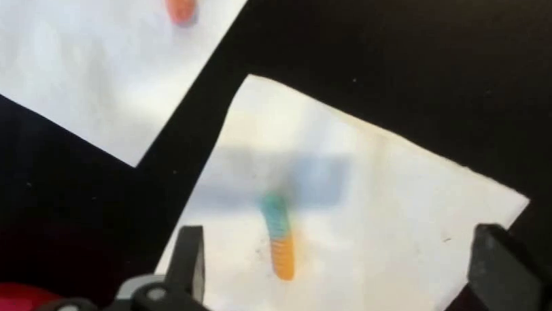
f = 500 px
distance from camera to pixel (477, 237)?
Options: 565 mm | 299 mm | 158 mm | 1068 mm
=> 158 mm
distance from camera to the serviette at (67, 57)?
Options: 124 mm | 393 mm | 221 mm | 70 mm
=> 221 mm
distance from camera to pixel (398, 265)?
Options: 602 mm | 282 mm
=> 282 mm
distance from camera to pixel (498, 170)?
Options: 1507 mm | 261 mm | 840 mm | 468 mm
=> 261 mm
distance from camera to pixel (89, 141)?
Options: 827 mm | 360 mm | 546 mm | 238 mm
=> 238 mm
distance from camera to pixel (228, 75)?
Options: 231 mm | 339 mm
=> 231 mm
